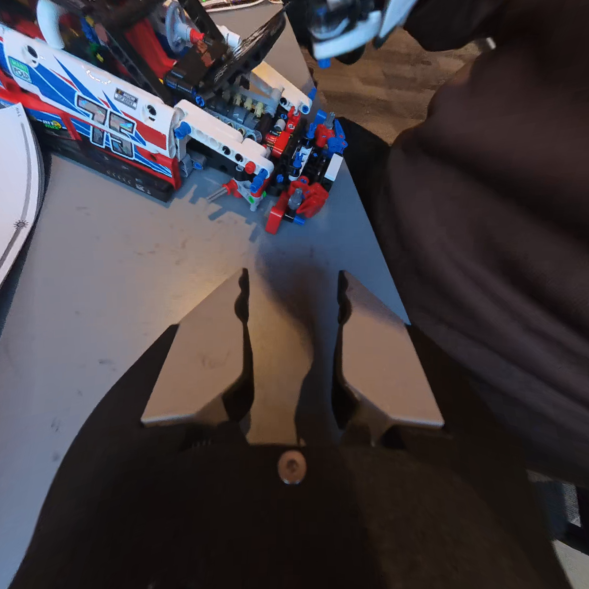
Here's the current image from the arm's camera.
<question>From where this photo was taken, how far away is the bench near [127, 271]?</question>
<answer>About 14.7 centimeters.</answer>
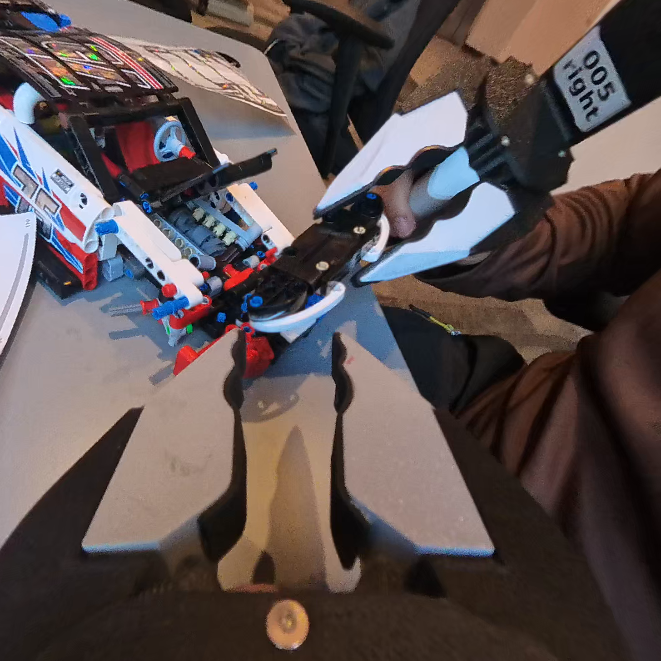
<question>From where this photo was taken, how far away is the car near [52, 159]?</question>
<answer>About 16.6 centimeters.</answer>
